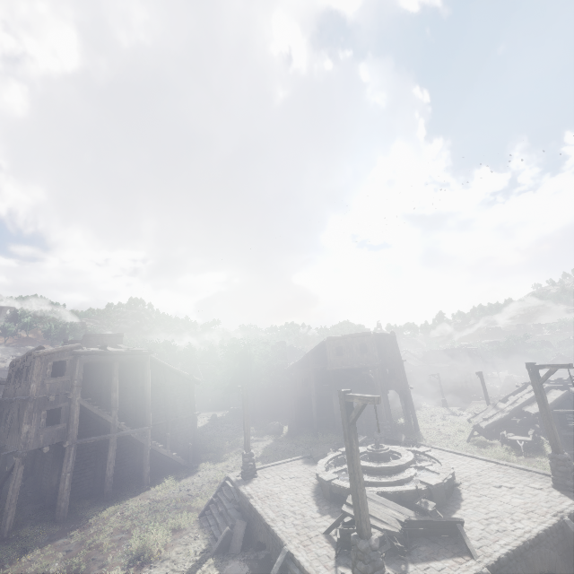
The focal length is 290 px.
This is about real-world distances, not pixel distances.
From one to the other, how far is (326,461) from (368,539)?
7.87 m

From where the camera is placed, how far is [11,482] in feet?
50.5

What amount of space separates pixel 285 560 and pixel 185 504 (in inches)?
416

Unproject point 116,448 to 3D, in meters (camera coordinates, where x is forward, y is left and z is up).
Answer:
(19.19, 11.42, -10.82)

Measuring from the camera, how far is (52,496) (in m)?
17.8

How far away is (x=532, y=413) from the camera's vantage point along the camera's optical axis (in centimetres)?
2155

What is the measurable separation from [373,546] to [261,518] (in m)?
5.75

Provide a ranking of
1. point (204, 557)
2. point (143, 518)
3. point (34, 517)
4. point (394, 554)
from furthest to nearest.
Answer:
point (34, 517) > point (143, 518) > point (204, 557) > point (394, 554)

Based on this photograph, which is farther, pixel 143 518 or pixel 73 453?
pixel 73 453

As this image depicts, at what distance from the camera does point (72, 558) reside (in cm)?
1280

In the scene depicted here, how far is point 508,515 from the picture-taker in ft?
32.6

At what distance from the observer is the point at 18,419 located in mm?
17250

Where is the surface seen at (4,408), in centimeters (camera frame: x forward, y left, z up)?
(2103, 2074, -891)

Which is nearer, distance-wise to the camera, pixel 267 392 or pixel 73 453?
pixel 73 453

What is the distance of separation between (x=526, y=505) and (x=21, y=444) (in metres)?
24.2

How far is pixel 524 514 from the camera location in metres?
9.89

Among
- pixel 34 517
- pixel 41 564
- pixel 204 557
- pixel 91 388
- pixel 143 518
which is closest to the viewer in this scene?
pixel 204 557

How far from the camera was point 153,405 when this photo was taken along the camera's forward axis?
2381cm

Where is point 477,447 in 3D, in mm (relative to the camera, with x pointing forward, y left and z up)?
(21656, -14381, -12080)

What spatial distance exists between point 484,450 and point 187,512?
793 inches

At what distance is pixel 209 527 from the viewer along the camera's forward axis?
13.8 meters

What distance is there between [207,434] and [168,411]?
24.2ft

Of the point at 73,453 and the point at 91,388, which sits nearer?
the point at 73,453
